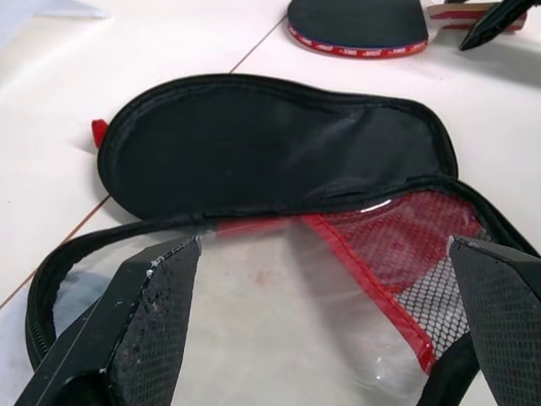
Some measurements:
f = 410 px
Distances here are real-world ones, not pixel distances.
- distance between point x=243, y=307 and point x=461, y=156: 205 mm.
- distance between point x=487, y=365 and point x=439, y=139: 261 mm.
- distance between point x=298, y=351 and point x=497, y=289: 155 mm.
